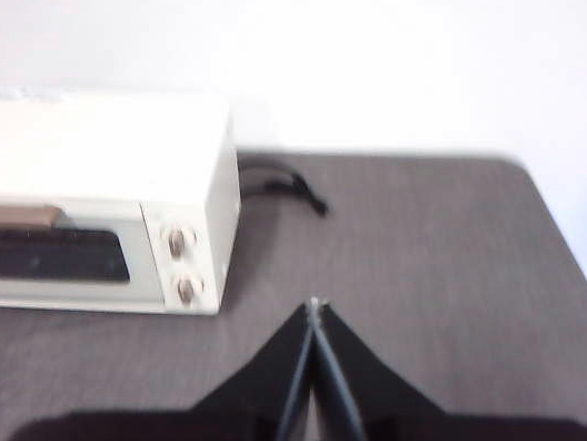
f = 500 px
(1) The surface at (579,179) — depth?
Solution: around 957 millimeters
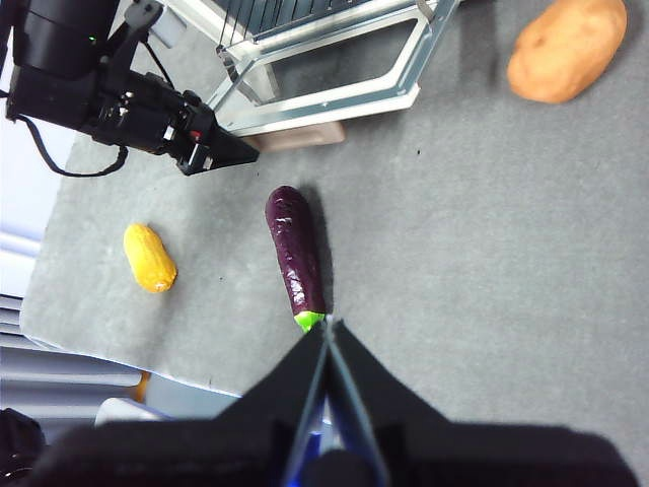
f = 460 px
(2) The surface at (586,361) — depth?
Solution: around 314 millimeters
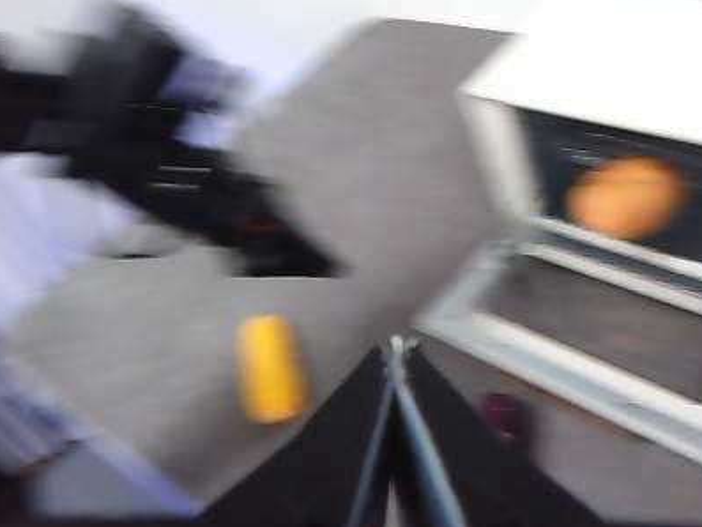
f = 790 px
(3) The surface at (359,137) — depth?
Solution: around 1056 millimeters
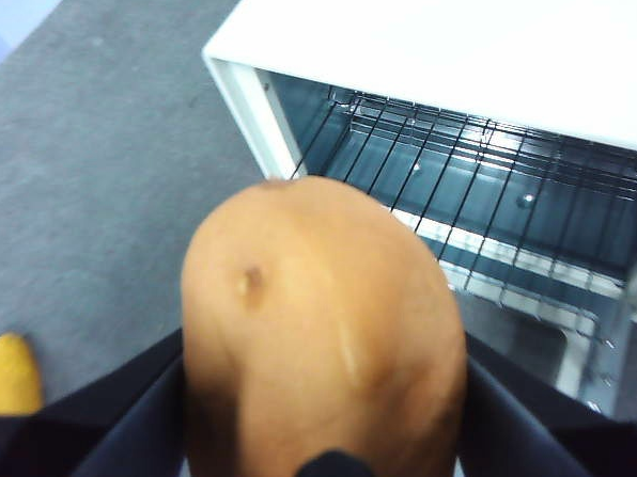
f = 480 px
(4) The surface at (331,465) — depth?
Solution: around 71 millimeters
